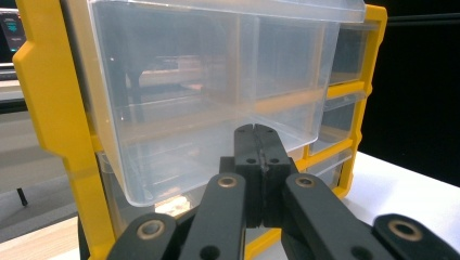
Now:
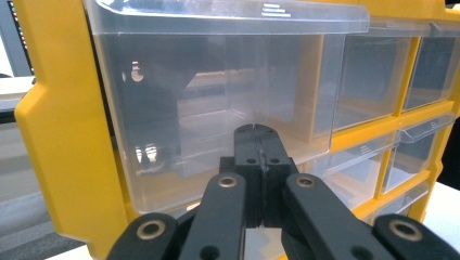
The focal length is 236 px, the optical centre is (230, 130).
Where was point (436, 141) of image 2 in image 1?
[354, 115]
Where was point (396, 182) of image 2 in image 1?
[321, 147]
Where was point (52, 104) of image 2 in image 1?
[38, 56]
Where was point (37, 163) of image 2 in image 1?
[28, 95]
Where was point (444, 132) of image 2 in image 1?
[359, 107]
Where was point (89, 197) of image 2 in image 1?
[64, 124]
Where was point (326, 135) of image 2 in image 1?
[250, 100]
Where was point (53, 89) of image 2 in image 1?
[39, 46]
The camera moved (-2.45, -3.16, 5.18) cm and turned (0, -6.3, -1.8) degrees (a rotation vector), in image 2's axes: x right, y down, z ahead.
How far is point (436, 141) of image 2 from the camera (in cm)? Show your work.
Same point in image 1: (354, 115)
Lens distortion: small
Corrected for the turn = (354, 115) rotated by (0, 6.3, 1.8) degrees = (390, 119)
Parallax in x = 390 - 436 = -46 px
Pixels from centre = 390 - 230 = 160 px
Depth = (focal length * move right - pixels from centre * move ahead) / parallax = (236 * (-2.45) - 160 * 5.18) / (-46) = (-578.2 - 828.8) / (-46) = -1407 / (-46) = 30.6 cm
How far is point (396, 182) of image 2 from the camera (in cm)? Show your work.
Same point in image 1: (321, 147)
Lens distortion: small
Corrected for the turn = (321, 147) rotated by (0, 6.3, 1.8) degrees = (352, 151)
Parallax in x = 352 - 396 = -44 px
Pixels from centre = 352 - 230 = 122 px
Depth = (focal length * move right - pixels from centre * move ahead) / parallax = (236 * (-2.45) - 122 * 5.18) / (-44) = (-578.2 - 631.96) / (-44) = -1210.16 / (-44) = 27.5 cm
